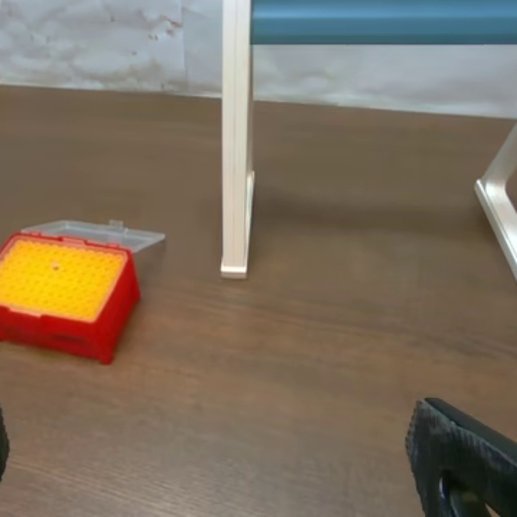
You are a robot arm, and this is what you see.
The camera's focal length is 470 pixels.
sideways offset the orange tip box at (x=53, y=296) vs gripper
Tell me briefly. 5.1 inches to the left, roughly.
Distance from the jaw tips to the orange tip box along the approach axis? Tell me briefly. Roughly 9.9 inches ahead of the tips.
